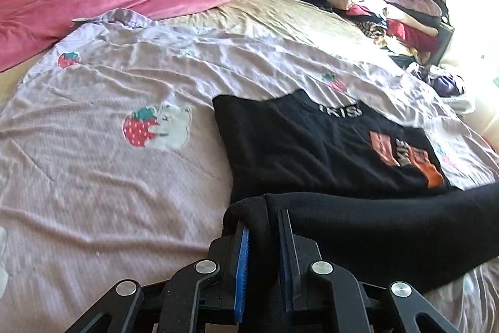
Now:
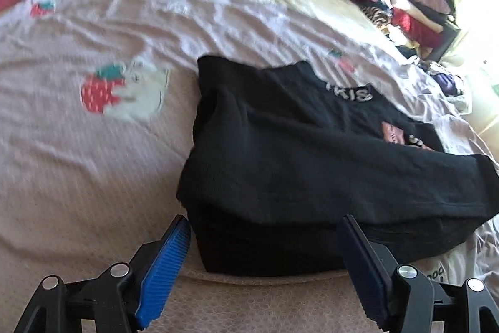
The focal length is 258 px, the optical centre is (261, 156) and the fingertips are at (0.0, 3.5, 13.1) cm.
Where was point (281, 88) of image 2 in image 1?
[280, 115]
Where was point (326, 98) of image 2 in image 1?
[318, 119]
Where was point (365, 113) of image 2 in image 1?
[354, 126]
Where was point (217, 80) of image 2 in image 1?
[229, 115]
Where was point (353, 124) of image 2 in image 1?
[343, 137]
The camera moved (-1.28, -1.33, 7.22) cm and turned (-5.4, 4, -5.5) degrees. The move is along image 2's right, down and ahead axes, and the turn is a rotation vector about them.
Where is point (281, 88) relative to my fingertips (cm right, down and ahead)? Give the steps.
Match in image 1: (280, 115)
Lens distortion: small
Corrected for the turn = (280, 115) rotated by (5.4, -4, 5.5) degrees = (267, 91)
Shift in x = 267 − 281 = -14 px
Pixels from centre = 267 − 261 = 6 px
Depth = (focal length × move right − pixels from centre × move ahead) / shift = (258 × (-1.28) − 6 × 7.22) / (-14) = (-330.24 − 43.32) / (-14) = -373.56 / (-14) = 26.7 cm
Right of the camera ≈ 2.1 cm
Down from the camera ≈ -7.2 cm
Offset = (right, down, depth) − fingertips = (2.1, -7.2, 26.7) − (0.0, 3.5, 13.1) = (2.1, -10.7, 13.6) cm
Between the fingers? no
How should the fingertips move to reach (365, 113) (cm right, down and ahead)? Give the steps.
Match in image 1: (354, 126)
Lens distortion: small
Corrected for the turn = (354, 126) rotated by (5.4, -4, 5.5) degrees = (339, 110)
Shift in x = 339 − 365 = -26 px
Pixels from centre = 339 − 261 = 78 px
Depth = (focal length × move right − pixels from centre × move ahead) / shift = (258 × (-1.28) − 78 × 7.22) / (-26) = (-330.24 − 563.16) / (-26) = -893.4 / (-26) = 34.4 cm
Right of the camera ≈ 14.7 cm
Down from the camera ≈ -6.2 cm
Offset = (right, down, depth) − fingertips = (14.7, -6.2, 34.4) − (0.0, 3.5, 13.1) = (14.7, -9.7, 21.3) cm
Between the fingers? no
